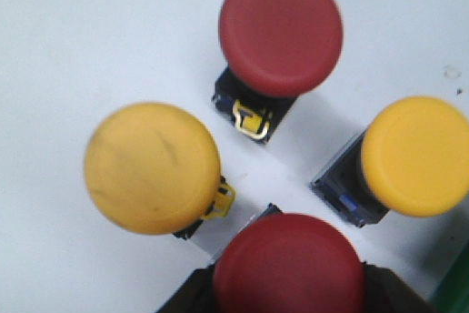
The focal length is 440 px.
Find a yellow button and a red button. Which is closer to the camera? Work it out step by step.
Yellow button: at (419, 146), depth: about 14.0 cm
Red button: at (290, 273), depth: about 11.6 cm
Compare the depths: 11.6 < 14.0
Closer: red button
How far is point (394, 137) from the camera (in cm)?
13.9
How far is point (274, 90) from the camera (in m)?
0.137
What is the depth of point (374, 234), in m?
0.216
